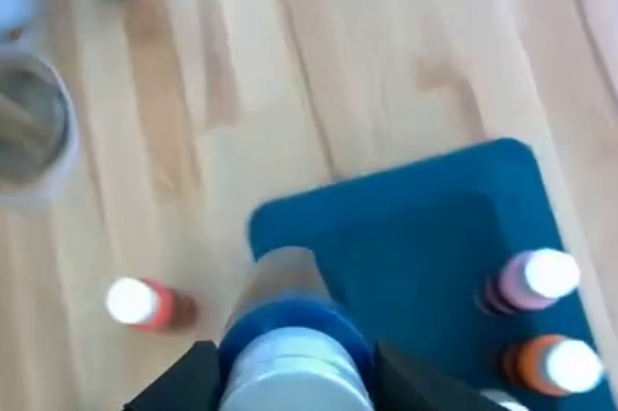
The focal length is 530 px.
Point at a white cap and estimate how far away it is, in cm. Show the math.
Location: (553, 271)
Endpoints: (524, 268), (580, 279)
Apparent size = sqrt((580 - 524)**2 + (279 - 268)**2) = 57 px
Actual size ~ 2.9 cm
Distance = focal length * actual size / apparent size = 530 * 2.9 / 57 = 27.0 cm
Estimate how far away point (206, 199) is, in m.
0.428
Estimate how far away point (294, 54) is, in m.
0.433
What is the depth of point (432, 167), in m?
0.339
